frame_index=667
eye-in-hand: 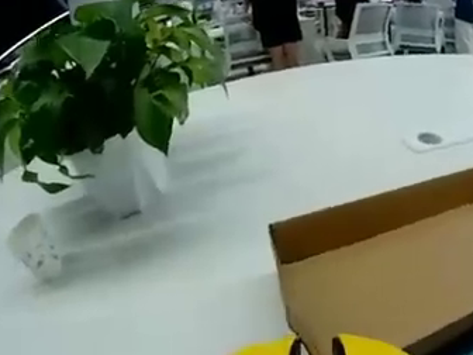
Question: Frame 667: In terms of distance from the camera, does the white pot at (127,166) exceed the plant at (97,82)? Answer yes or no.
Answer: yes

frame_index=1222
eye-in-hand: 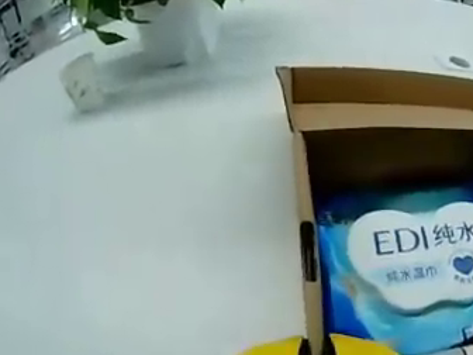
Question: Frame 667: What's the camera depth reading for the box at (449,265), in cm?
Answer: 16.3 cm

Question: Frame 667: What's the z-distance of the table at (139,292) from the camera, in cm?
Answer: 30.9 cm

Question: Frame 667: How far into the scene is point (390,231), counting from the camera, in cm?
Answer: 25.8 cm

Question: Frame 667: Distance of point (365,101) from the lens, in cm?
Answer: 57.7 cm

